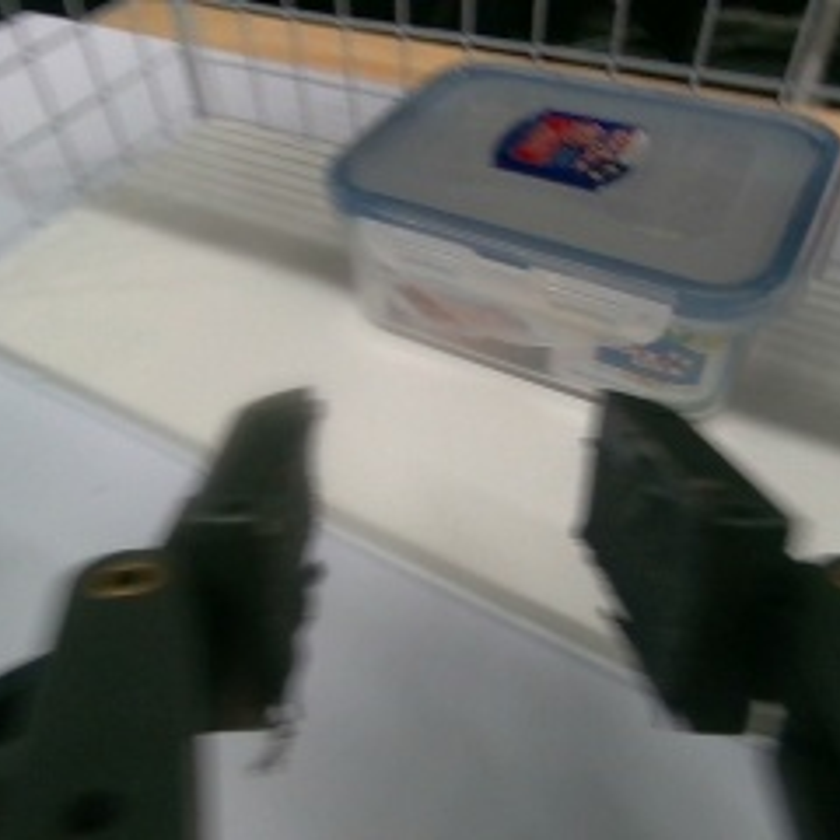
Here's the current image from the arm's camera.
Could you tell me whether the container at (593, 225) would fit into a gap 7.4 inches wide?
Yes
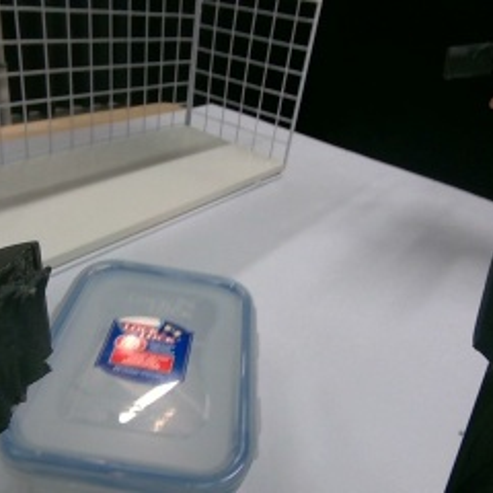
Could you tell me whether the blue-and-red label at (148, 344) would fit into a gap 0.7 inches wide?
No
